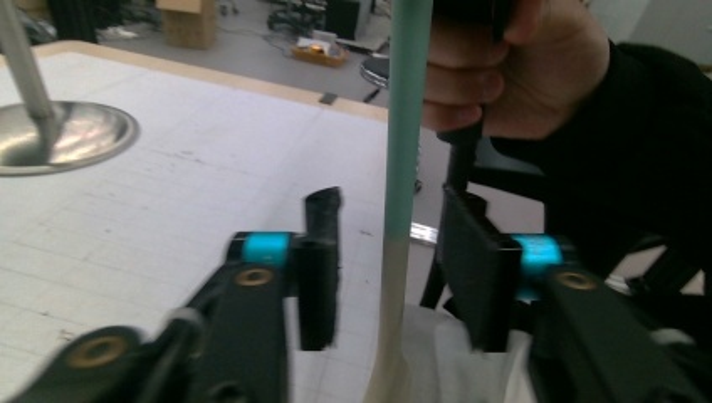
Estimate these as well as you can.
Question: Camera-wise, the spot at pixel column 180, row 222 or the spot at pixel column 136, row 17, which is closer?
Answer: The spot at pixel column 180, row 222

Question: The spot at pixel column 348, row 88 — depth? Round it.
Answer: 253 centimeters

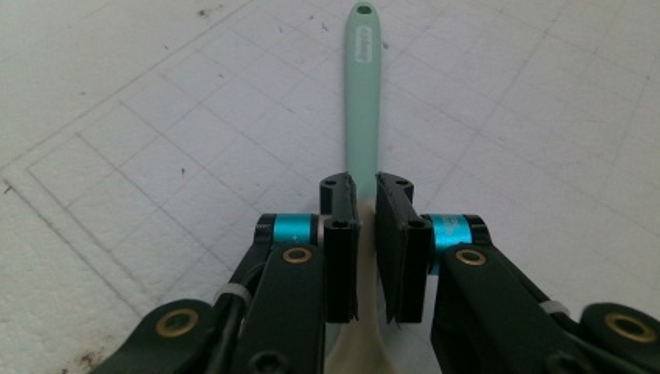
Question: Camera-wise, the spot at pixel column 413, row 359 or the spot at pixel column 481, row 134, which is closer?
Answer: The spot at pixel column 413, row 359

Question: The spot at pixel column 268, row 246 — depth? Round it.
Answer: 8 centimeters

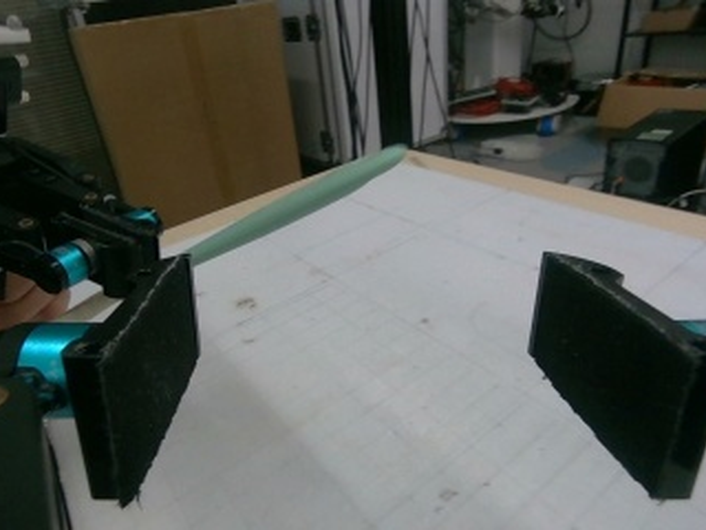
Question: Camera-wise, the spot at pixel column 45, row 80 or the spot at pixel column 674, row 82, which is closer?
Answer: The spot at pixel column 45, row 80

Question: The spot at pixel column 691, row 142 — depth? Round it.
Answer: 158 centimeters

